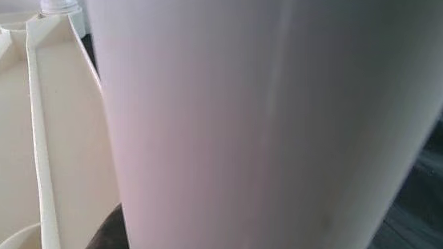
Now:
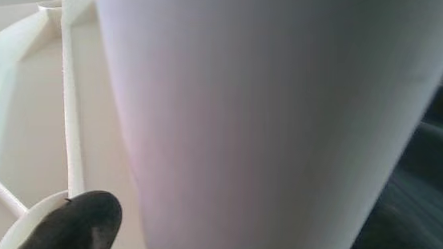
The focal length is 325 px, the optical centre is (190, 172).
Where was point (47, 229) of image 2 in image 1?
on the gripper
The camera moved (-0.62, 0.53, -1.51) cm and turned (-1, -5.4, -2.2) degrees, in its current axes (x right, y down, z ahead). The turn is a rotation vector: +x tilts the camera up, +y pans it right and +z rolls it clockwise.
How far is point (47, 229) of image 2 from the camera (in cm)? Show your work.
In image 1: it moves with the camera, so can't triangulate
Depth ≈ 7.0 cm
